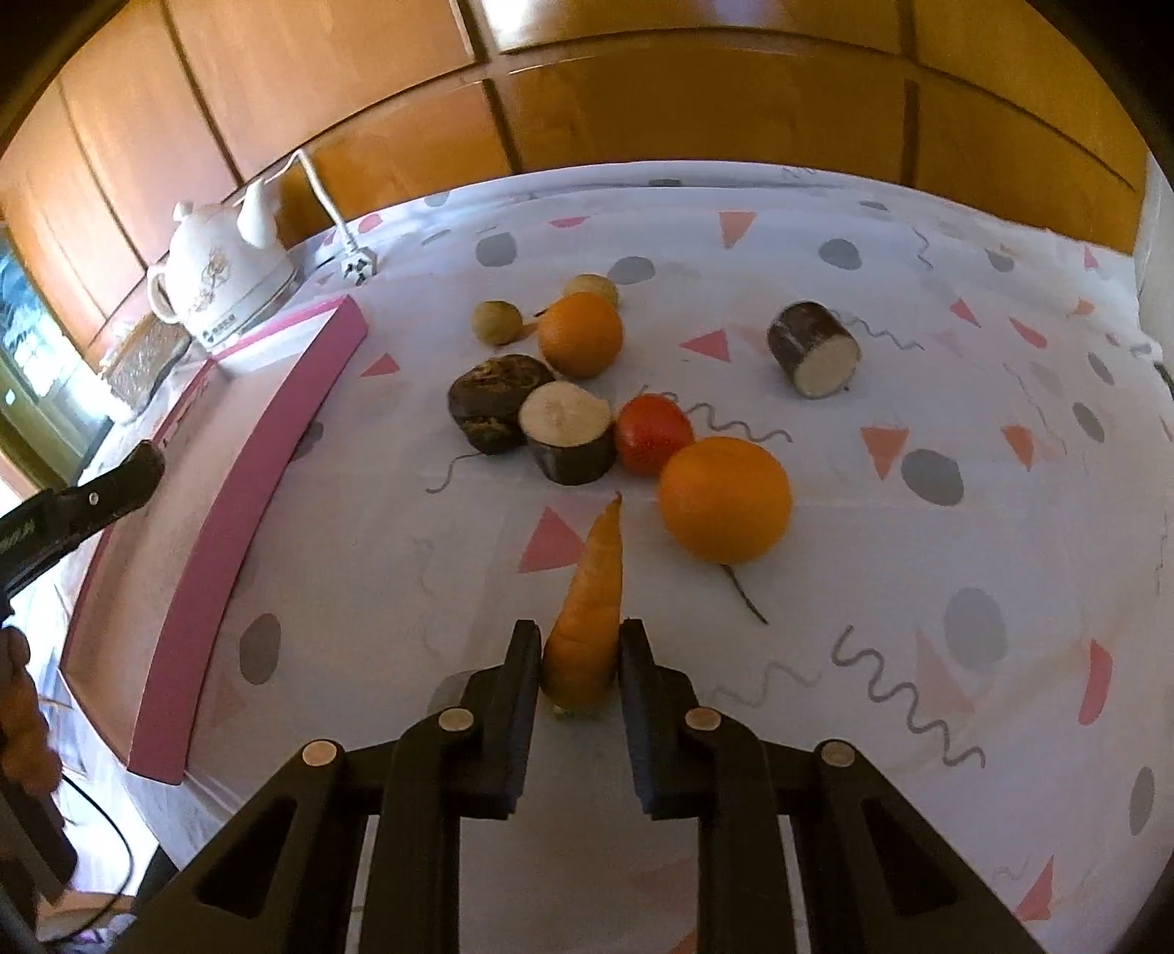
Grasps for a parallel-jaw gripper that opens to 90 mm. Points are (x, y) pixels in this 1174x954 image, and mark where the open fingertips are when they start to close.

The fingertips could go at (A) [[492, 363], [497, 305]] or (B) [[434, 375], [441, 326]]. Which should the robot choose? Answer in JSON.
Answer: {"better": "A", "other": "misses"}

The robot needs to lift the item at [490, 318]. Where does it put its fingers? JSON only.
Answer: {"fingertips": [[460, 338], [537, 321]]}

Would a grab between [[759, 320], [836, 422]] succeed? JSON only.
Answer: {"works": true}

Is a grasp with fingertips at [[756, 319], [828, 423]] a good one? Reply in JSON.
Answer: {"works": true}

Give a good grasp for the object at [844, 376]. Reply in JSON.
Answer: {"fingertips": [[743, 343], [878, 385]]}

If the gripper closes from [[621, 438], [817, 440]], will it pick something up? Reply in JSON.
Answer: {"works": false, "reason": "misses"}

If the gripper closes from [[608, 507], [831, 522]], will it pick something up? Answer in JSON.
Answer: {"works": true}

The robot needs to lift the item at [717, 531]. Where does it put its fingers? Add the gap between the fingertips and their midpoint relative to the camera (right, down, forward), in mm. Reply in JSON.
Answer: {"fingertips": [[629, 501], [817, 534]], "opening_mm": 62, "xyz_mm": [46, 2, 136]}

